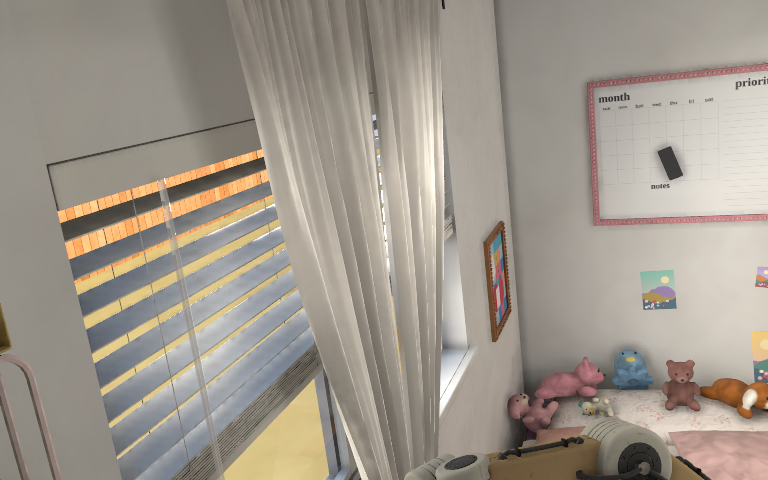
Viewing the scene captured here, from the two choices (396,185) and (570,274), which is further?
(570,274)

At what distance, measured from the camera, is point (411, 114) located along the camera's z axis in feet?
4.736

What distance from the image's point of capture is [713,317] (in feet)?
9.374

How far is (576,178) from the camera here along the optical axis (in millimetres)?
2893

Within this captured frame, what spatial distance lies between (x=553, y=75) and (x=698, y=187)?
2.366ft

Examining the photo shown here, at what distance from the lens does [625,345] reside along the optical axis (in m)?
3.014

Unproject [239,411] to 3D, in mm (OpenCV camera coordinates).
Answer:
(-216, 257, 1042)

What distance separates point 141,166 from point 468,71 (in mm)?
1726

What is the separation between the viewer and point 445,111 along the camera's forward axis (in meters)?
2.103

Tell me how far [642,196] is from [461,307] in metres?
1.055

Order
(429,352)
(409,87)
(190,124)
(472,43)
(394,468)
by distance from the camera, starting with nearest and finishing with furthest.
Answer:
(190,124) → (394,468) → (409,87) → (429,352) → (472,43)

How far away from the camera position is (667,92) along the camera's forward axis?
2681mm

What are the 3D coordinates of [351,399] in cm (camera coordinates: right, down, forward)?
(-5.3, 26.0, 113.6)

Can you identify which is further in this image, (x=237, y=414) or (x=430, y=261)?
(x=430, y=261)

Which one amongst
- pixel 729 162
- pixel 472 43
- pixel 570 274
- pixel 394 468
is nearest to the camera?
pixel 394 468

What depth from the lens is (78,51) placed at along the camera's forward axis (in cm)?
74.9

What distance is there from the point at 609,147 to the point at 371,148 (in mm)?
1820

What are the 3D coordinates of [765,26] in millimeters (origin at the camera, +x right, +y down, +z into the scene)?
(1382, -773, 2520)

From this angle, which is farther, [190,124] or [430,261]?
[430,261]

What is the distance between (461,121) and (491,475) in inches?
63.37

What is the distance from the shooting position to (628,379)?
2.878 m

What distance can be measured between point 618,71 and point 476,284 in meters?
1.058

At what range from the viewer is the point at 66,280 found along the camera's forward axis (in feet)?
2.379
